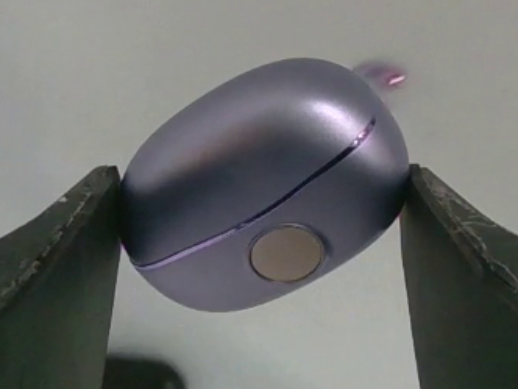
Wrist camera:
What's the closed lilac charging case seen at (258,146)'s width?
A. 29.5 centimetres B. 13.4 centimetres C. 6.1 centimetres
C
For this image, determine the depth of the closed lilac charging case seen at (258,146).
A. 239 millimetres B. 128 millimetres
B
